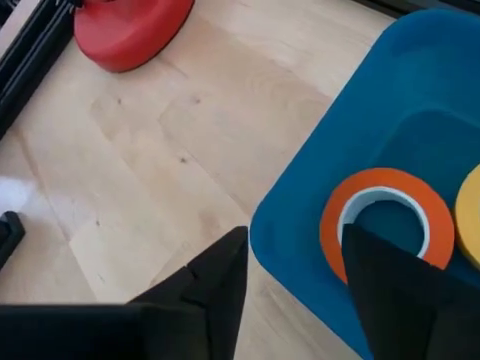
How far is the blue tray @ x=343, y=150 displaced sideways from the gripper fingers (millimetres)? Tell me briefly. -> About 31mm to the right.
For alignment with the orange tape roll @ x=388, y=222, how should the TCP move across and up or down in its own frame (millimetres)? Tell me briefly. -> The gripper should go 58mm to the right and 27mm down.
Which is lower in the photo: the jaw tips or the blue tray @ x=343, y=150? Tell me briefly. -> In the photo, the jaw tips appear lower than the blue tray @ x=343, y=150.
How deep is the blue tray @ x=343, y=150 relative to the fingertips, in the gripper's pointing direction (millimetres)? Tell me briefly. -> That'd be 71mm.
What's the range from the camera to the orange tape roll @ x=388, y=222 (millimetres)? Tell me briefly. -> 177mm.
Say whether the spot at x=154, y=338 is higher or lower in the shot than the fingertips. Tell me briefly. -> The spot at x=154, y=338 is lower in the shot.
